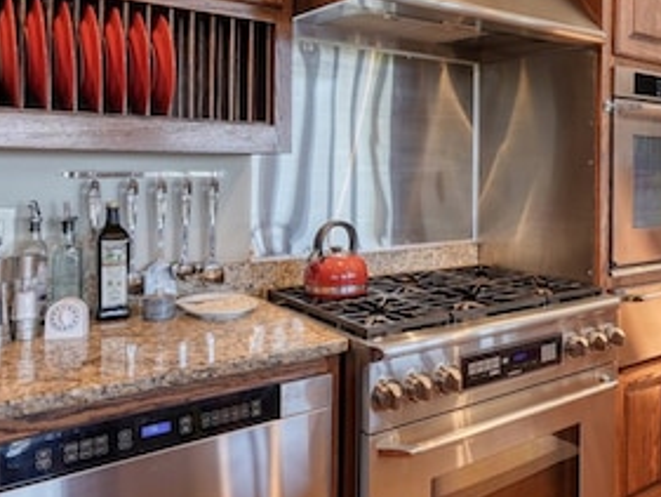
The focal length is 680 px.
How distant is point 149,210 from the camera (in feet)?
6.90

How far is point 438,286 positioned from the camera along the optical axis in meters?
2.22

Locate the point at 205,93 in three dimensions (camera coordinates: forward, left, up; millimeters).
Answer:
(1917, 320, 428)

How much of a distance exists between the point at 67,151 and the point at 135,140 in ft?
1.00

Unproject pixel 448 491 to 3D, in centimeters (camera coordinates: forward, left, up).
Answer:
(185, -33, -63)

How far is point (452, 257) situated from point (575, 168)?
1.95 feet

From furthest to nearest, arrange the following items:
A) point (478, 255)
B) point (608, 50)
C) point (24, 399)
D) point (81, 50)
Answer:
point (478, 255)
point (608, 50)
point (81, 50)
point (24, 399)

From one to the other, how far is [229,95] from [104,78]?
1.04ft

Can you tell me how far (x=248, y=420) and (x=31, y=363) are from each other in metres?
0.45

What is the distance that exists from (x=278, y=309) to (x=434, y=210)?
79 centimetres

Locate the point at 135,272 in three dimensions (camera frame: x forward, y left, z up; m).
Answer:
(2.10, 0.52, -0.05)

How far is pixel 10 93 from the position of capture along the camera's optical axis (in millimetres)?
1720

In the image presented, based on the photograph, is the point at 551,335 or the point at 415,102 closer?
the point at 551,335

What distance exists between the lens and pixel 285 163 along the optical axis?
2246 millimetres

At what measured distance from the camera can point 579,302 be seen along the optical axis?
2.01 meters

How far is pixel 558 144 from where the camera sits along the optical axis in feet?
7.46

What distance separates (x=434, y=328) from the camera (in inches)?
69.6

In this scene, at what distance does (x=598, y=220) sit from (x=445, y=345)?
80 cm

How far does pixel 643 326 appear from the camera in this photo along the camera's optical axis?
2240 mm

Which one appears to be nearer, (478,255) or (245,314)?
(245,314)

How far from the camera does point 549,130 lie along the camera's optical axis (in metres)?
2.31

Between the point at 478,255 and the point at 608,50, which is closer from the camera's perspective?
the point at 608,50

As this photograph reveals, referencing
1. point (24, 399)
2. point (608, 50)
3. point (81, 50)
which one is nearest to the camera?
point (24, 399)
